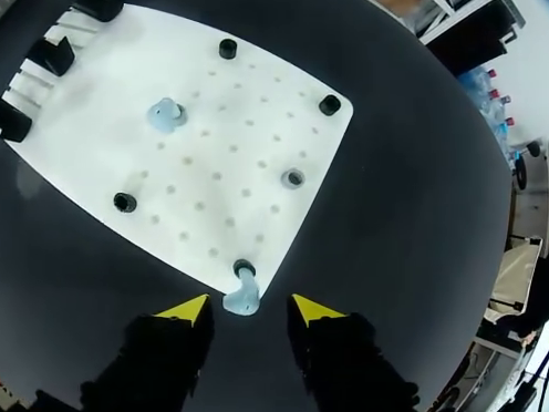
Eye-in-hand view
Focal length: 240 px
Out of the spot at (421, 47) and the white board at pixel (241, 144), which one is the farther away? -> The spot at (421, 47)
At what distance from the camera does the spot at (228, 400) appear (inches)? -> 5.4 inches
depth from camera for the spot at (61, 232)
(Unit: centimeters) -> 11.2 centimeters
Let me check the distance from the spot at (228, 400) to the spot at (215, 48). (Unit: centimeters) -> 26.7 centimeters
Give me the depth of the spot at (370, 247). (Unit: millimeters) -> 164 millimeters
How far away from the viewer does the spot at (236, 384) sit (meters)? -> 0.138 meters
